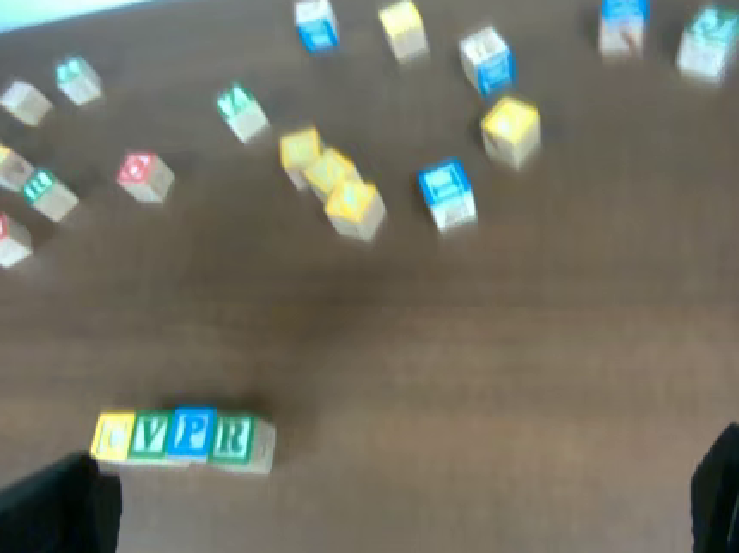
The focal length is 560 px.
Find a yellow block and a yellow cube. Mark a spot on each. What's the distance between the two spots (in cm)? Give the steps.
Yellow block: at (116, 423), depth: about 37.6 cm
Yellow cube: at (509, 126), depth: about 39.5 cm
Offset in the image plane: about 34.1 cm
Depth offset = 39.5 - 37.6 = 1.9 cm
Total distance = sqrt(offset in the image plane^2 + depth offset^2) = sqrt(34.1^2 + 1.9^2) = 34.2 cm
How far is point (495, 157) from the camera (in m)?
0.422
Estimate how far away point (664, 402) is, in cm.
31.9
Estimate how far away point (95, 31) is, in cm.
65.7
